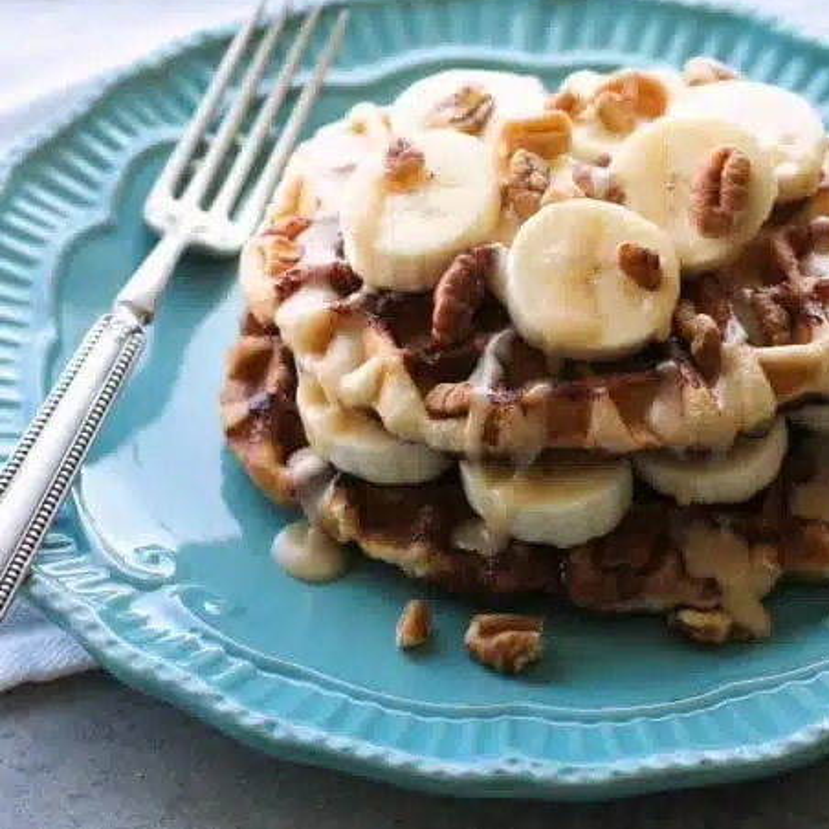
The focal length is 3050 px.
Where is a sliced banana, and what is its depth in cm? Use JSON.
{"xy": [591, 279], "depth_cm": 50.2}
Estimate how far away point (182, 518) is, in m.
0.516
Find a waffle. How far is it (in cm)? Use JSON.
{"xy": [652, 532], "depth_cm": 50.9}
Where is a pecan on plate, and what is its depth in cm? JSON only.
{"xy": [461, 296], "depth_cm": 50.6}
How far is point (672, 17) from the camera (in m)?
0.636
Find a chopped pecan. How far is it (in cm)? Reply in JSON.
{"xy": [721, 191], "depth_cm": 51.4}
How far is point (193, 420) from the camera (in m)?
0.537
